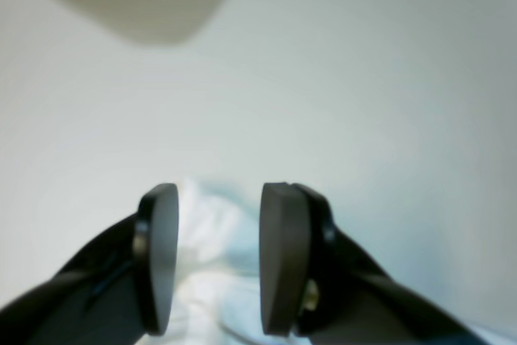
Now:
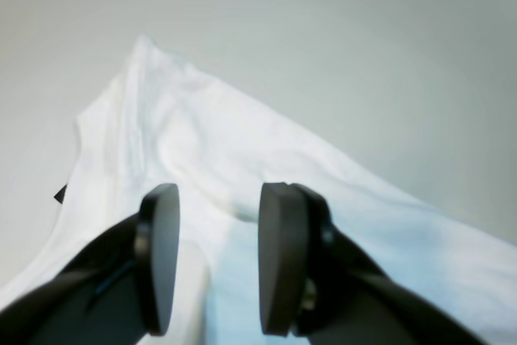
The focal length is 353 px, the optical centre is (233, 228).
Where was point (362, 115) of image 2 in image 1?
[357, 198]
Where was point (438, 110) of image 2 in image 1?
[429, 188]
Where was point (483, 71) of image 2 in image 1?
[469, 146]
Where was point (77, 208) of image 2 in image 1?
hidden
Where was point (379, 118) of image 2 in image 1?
[373, 200]
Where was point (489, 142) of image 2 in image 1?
[478, 216]
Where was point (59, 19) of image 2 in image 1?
[79, 125]
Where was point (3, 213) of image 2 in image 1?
hidden
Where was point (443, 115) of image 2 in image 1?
[433, 193]
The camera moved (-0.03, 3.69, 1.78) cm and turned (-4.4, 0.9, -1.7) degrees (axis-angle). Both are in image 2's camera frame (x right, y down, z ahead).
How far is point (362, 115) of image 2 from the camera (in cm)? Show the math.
Match in image 1: (357, 198)
Lens distortion: small
Without the rotation = (357, 198) rotated by (4.4, -0.9, 1.7) degrees = (353, 174)
Disparity in y = 174 − 115 = 59 px
Pixels from centre = 174 − 228 = -54 px
Depth = (focal length × move down − pixels from centre × move ahead) / disparity = (353 × 3.69 − (-54) × 1.78) / 59 = (1302.57 − (-96.12)) / 59 = 1398.69 / 59 = 23.7 cm
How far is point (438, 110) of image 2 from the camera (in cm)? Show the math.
Match in image 1: (429, 188)
Lens distortion: small
Without the rotation = (429, 188) rotated by (4.4, -0.9, 1.7) degrees = (425, 167)
Disparity in y = 167 − 110 = 57 px
Pixels from centre = 167 − 228 = -61 px
Depth = (focal length × move down − pixels from centre × move ahead) / disparity = (353 × 3.69 − (-61) × 1.78) / 57 = (1302.57 − (-108.58)) / 57 = 1411.15 / 57 = 24.8 cm
